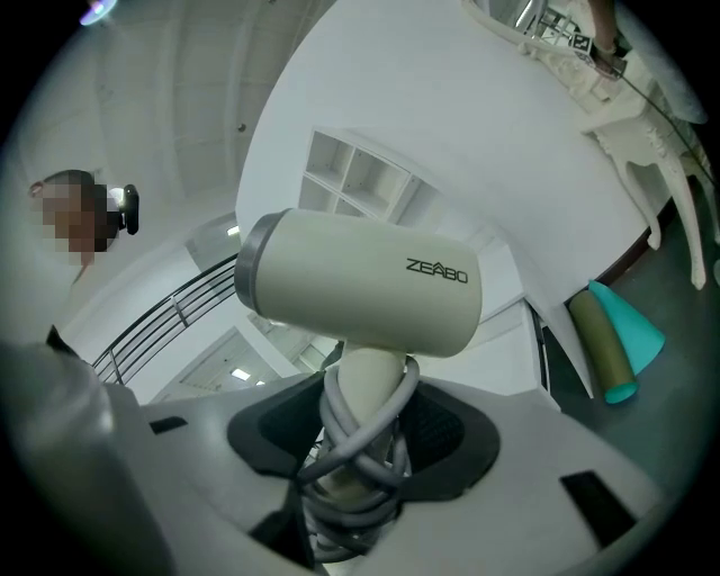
Distance from point (x=345, y=162) to point (x=326, y=402)? Report lengths in inches. Digits only.
51.2
Which is at a greater distance from the camera, point (x=386, y=326) or point (x=345, y=180)?
point (x=345, y=180)
I want to know how far the hair dryer located at (x=361, y=281) is from the camera. Report lengths in inches. Digits only.
3.0
depth from camera for point (x=326, y=402)
Report lengths in inches. Digits only.
3.2
